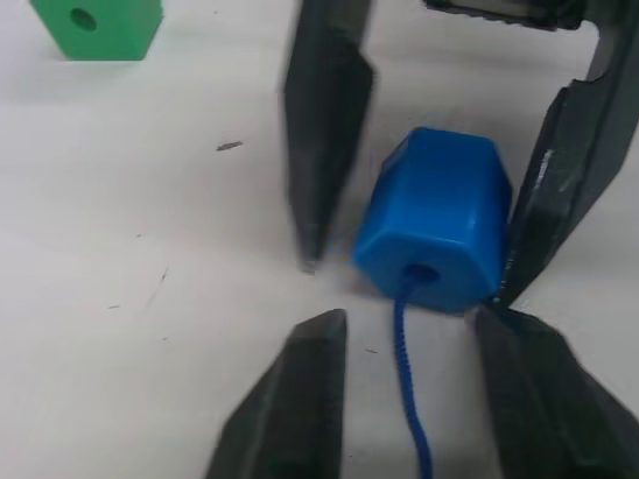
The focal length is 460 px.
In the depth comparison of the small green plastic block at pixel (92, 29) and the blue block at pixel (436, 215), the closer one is the blue block.
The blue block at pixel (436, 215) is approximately 2.9 centimeters in width.
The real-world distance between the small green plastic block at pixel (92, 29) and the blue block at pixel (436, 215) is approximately 13.9 centimeters.
